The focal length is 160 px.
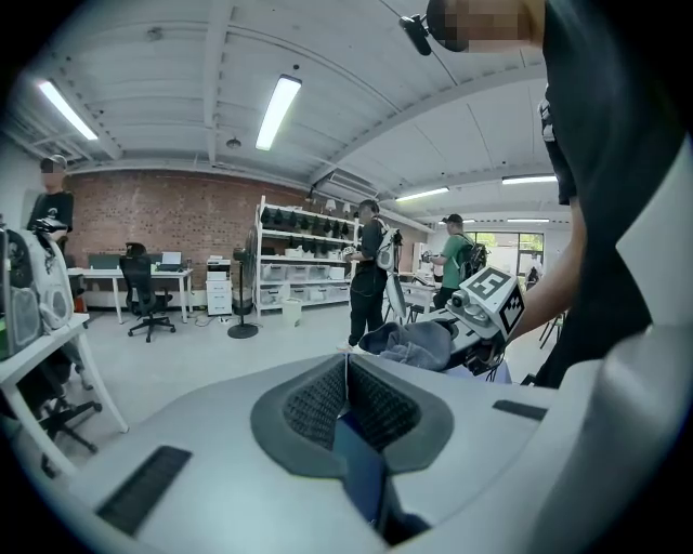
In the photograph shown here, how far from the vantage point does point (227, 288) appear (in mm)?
2408

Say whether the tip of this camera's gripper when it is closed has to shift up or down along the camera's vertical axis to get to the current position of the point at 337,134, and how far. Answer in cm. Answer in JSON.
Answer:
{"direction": "up", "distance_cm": 224.8}

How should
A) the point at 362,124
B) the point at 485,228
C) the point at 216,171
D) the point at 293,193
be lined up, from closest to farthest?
the point at 362,124 → the point at 216,171 → the point at 293,193 → the point at 485,228

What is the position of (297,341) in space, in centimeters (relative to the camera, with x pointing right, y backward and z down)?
(-65.0, -203.2, 88.6)

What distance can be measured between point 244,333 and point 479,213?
6547mm

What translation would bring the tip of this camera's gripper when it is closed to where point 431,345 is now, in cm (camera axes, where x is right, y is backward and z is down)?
(10.5, -8.3, 4.1)

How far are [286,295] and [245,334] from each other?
2.914ft

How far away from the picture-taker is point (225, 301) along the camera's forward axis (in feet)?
7.854

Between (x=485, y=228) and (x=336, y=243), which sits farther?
(x=485, y=228)

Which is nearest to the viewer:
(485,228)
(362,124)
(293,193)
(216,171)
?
(362,124)

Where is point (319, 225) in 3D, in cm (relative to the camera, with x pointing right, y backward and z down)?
(-56.8, -342.2, -106.3)

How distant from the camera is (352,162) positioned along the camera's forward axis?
9.467 ft

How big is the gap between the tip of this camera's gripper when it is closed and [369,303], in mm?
1536

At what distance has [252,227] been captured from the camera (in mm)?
2982

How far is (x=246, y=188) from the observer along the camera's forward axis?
9.229 feet

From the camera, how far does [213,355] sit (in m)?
1.406

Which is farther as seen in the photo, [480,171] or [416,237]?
[416,237]

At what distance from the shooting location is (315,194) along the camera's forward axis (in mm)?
3629

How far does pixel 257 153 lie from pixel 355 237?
2.721 metres

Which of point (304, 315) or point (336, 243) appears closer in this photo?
point (304, 315)

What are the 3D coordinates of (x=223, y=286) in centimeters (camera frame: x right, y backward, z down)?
(-205.1, -236.3, 19.3)

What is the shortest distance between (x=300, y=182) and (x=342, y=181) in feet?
3.163

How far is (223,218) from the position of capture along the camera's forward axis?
2.638 meters

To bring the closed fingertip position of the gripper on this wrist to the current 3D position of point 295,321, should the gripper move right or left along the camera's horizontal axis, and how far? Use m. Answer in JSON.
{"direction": "left", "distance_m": 0.813}

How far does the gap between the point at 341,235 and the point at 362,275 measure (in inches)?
87.48

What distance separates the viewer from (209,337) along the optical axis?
1.712 m

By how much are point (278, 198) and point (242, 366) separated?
323.5 cm
